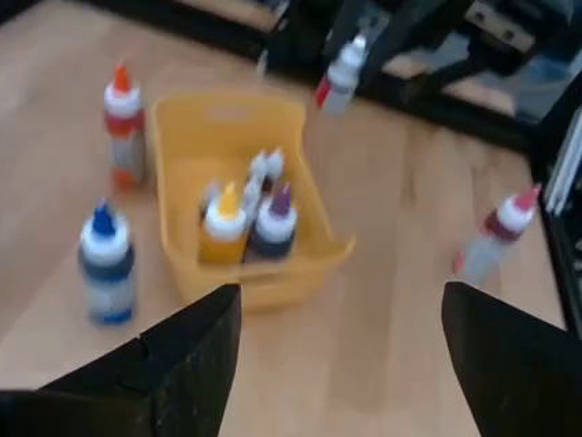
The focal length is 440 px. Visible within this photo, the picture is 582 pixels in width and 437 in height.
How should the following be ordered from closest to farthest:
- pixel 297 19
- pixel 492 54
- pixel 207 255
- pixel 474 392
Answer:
pixel 474 392, pixel 492 54, pixel 207 255, pixel 297 19

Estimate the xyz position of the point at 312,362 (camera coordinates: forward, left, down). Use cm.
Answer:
(35.4, -1.8, 11.6)

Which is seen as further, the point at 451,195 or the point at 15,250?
the point at 451,195

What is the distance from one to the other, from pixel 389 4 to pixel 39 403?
29.3cm

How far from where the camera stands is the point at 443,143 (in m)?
0.611

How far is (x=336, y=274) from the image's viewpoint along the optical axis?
16.44 inches

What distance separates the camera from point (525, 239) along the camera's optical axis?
51.3 cm

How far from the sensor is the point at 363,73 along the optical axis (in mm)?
224

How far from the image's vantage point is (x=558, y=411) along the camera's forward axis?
0.064m

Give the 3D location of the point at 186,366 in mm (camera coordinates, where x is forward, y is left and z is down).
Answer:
(70, 16, 23)

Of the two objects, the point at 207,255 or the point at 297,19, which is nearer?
the point at 207,255

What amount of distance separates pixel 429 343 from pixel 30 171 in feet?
1.305

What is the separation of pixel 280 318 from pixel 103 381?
1.051ft

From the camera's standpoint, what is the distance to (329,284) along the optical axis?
0.409 m

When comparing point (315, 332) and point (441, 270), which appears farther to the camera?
point (441, 270)

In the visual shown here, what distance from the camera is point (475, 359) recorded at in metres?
0.088

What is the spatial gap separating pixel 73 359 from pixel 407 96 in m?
0.514

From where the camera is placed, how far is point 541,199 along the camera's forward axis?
579 mm

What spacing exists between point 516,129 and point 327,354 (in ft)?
1.607

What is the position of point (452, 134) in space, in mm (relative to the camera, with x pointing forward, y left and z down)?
(630, -232, -120)

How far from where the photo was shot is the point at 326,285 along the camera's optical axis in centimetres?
40.7

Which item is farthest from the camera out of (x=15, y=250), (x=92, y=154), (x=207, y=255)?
(x=92, y=154)

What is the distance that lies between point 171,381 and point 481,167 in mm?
601
